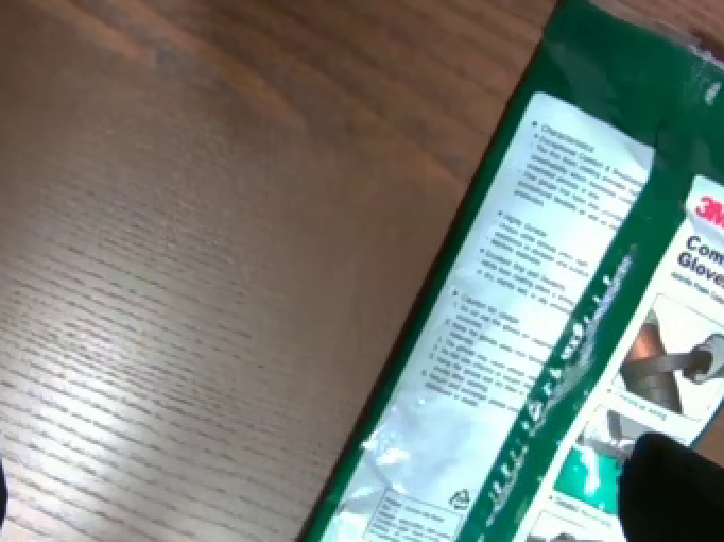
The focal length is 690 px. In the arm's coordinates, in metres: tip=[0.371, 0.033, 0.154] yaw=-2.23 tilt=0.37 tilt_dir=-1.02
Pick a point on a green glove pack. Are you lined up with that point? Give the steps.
Green glove pack: pixel (663, 181)
Going straight down, the gripper lands at: (243, 271)
Gap right in the picture ≈ 0.153 m
Gap up in the picture ≈ 0.034 m
Picture right, in the arm's axes = (cos(yaw), sin(yaw)) = (cos(-2.23), sin(-2.23)) = (-0.612, -0.790)
Picture up, in the arm's axes = (-sin(yaw), cos(yaw)) = (0.790, -0.612)
Move = gap right × picture right + gap up × picture up = 0.153 × (-0.612, -0.790) + 0.034 × (0.790, -0.612) = (-0.067, -0.142) m
Goal = tip + move = (0.371, 0.033) + (-0.067, -0.142) = (0.304, -0.109) m
Distance to move = √((-0.067)² + (-0.142)²) = 0.157 m
Lined up (within 0.02 m)? 0.157 ≥ 0.02, so no
